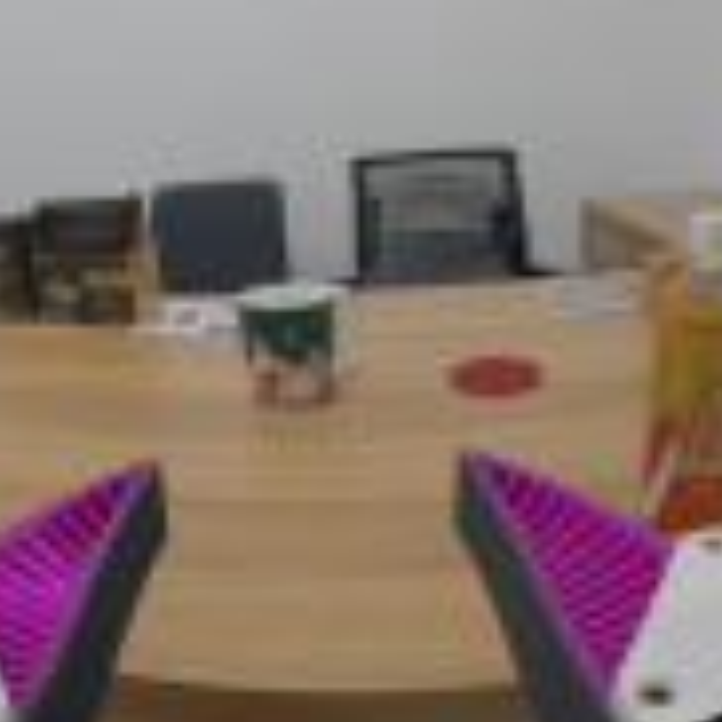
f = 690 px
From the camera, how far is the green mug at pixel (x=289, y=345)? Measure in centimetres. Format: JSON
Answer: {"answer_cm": 59.1}
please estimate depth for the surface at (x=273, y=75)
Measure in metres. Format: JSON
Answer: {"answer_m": 1.853}
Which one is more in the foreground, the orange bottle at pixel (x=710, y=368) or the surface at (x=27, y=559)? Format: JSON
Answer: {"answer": "surface at (x=27, y=559)"}
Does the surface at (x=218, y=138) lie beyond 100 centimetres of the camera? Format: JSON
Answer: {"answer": true}
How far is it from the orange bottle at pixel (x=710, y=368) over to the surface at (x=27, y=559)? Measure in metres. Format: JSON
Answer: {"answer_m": 0.334}
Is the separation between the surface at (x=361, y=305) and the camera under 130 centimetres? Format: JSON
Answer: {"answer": true}
